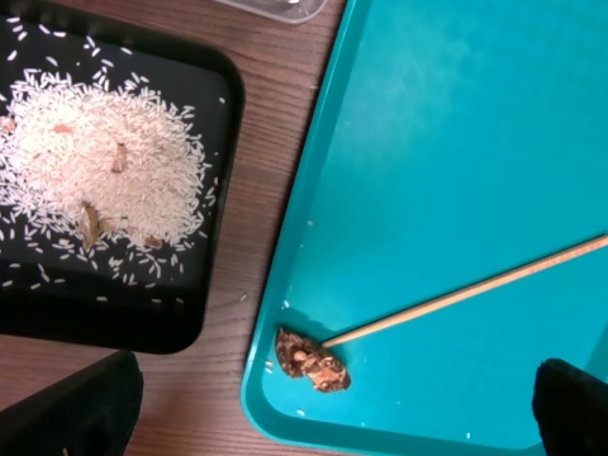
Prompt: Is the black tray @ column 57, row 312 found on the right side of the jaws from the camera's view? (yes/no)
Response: No.

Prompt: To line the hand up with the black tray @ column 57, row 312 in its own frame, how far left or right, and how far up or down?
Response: Left 18.7 centimeters, down 9.7 centimeters.

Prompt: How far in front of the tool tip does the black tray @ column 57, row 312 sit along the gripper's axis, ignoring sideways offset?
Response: 14.8 centimeters.

